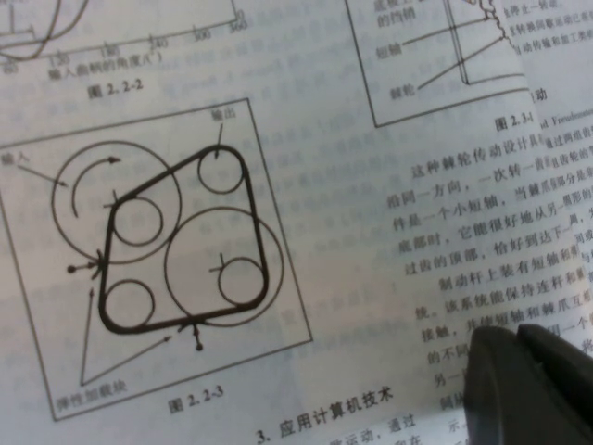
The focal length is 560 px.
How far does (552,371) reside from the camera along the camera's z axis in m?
0.09

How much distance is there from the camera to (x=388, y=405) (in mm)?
115

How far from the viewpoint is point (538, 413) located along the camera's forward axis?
7.8 centimetres

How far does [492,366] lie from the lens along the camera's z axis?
0.312 ft

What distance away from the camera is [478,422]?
0.10 meters

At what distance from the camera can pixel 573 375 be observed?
0.09 m

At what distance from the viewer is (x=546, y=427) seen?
0.246 ft

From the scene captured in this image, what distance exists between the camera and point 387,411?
115mm

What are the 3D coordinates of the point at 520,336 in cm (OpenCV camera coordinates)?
(4.2, 2.0, 10.6)

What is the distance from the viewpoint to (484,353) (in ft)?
0.34
